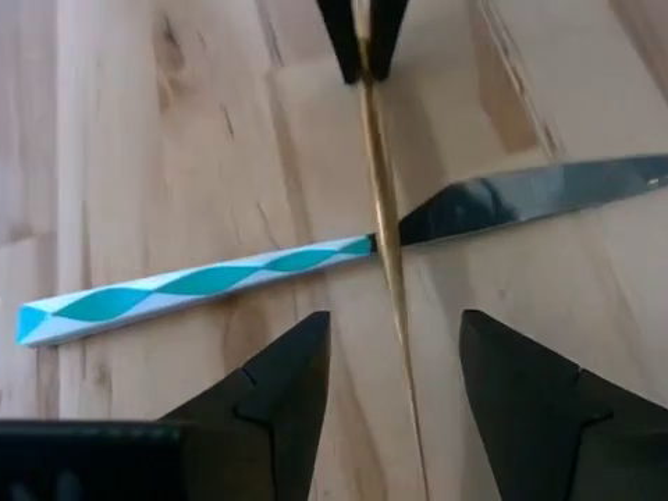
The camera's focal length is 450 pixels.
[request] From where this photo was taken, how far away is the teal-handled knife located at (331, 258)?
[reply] About 14.1 cm
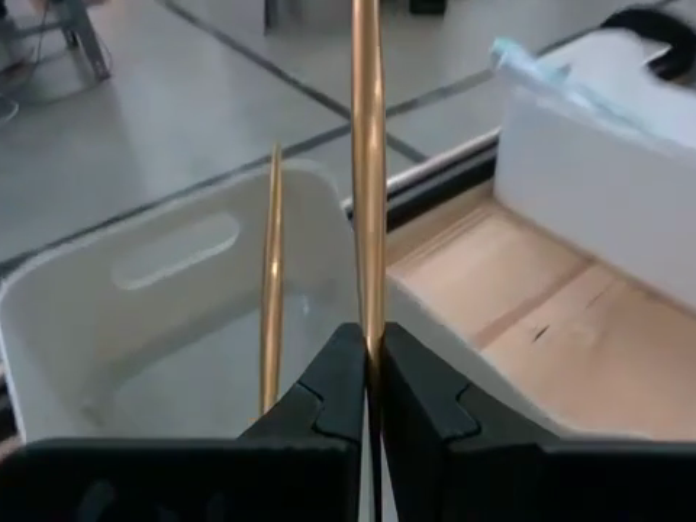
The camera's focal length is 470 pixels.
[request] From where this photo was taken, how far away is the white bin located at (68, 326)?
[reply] About 18.4 cm
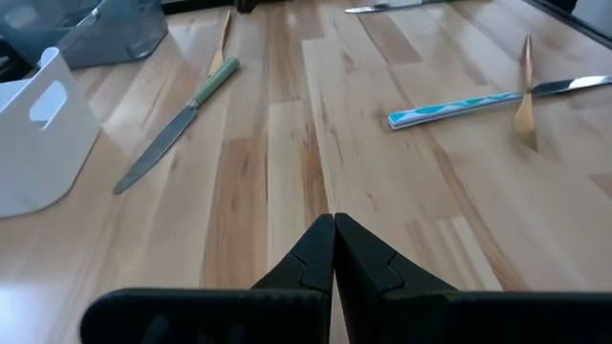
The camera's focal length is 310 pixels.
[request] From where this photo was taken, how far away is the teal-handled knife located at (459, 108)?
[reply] About 26.2 cm
